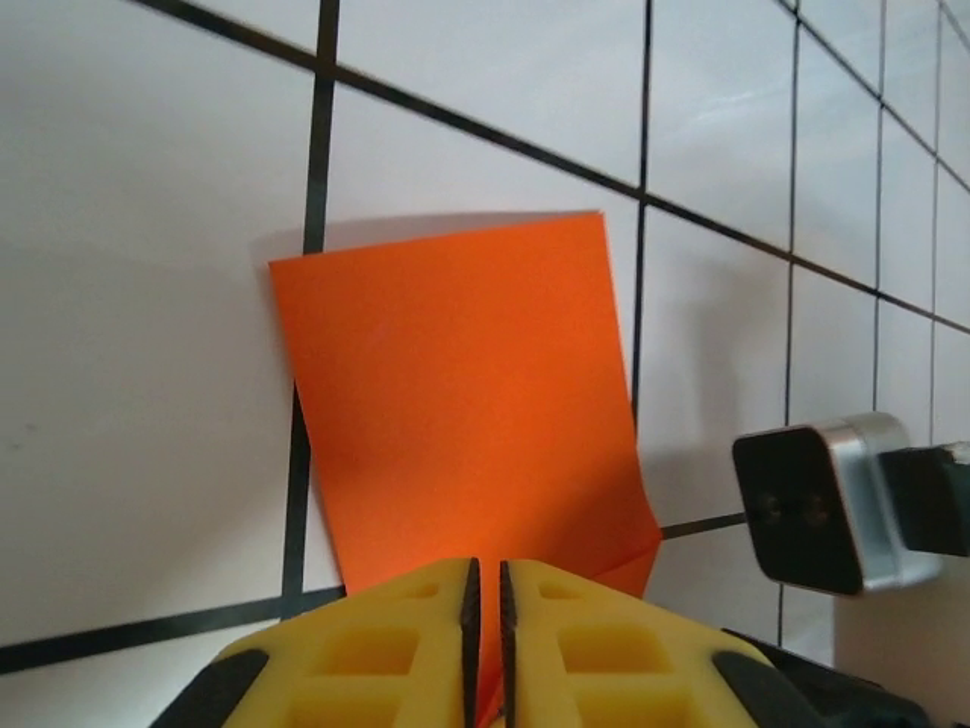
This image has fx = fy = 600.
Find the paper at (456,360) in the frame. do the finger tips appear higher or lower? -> lower
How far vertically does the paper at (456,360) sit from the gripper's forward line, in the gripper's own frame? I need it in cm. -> up 1.5 cm
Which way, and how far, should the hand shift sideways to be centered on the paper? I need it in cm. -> left 0.7 cm
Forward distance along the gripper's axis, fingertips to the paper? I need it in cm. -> 5.0 cm
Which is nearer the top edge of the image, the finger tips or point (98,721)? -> the finger tips
